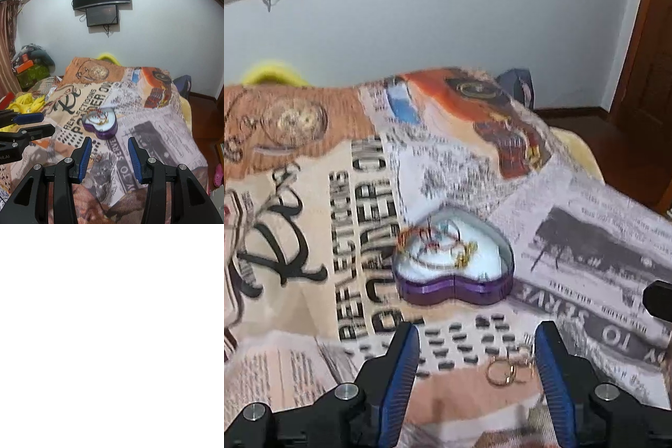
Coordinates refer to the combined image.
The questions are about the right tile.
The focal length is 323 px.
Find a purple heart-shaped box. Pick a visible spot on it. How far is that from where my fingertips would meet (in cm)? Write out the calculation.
Where the fingertips would meet: pixel (477, 334), depth ≈ 13.1 cm
Purple heart-shaped box: pixel (454, 288), depth ≈ 25.9 cm
Forward = object depth - fingertip depth = 25.9 - 13.1 = 12.8 cm
Right of the fingertips ≈ -1.9 cm
Down from the fingertips ≈ -0.3 cm
Distance = sqrt(forward^2 + right^2 + down^2) = sqrt(12.8^2 + (-1.9)^2 + (-0.3)^2) = 12.9 cm
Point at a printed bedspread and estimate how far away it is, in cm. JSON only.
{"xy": [278, 205], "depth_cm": 29.6}
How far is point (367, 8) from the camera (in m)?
0.996
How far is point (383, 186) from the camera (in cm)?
35.0
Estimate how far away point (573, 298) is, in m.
0.270
